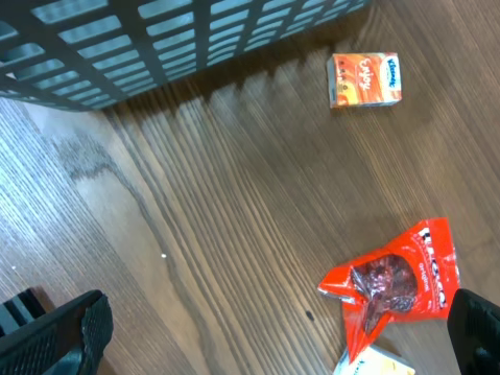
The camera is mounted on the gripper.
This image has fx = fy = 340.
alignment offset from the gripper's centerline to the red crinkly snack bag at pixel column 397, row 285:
4.7 inches to the right, then 6.5 inches down
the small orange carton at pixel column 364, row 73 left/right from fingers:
3.5 inches to the right
